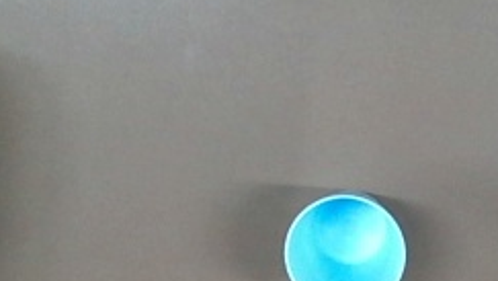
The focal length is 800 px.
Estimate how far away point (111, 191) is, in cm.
60.1
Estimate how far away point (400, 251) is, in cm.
53.9
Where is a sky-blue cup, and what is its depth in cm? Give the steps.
Position in the image: (343, 249)
Edges: (285, 252), (404, 252)
Size in the image = 404 - 285 = 119 px
Actual size ≈ 8.1 cm
Distance from the camera = focal length · actual size / size in the image = 800 · 8.1 / 119 = 54.5 cm
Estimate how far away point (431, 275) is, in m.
0.59
